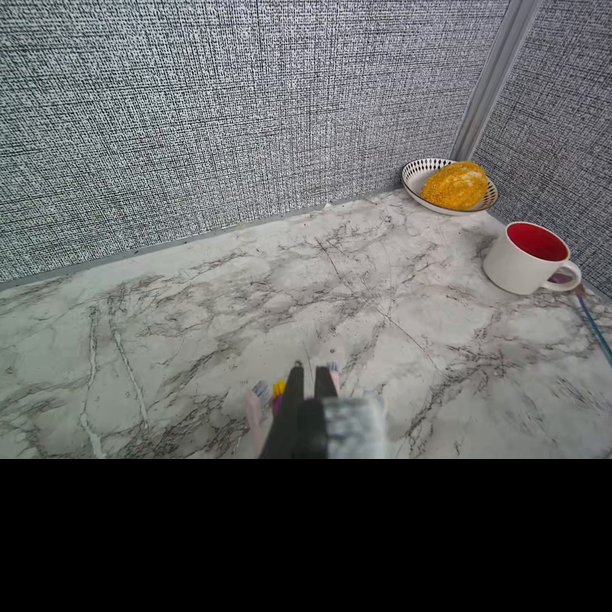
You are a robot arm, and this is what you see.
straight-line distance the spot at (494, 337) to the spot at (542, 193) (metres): 0.346
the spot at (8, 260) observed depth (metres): 0.426
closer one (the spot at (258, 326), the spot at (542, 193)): spot at (258, 326)
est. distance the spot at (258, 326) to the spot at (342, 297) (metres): 0.135
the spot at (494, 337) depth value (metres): 0.363
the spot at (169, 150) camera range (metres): 0.434
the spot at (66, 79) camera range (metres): 0.338
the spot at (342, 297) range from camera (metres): 0.405
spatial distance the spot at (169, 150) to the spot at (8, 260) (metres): 0.320
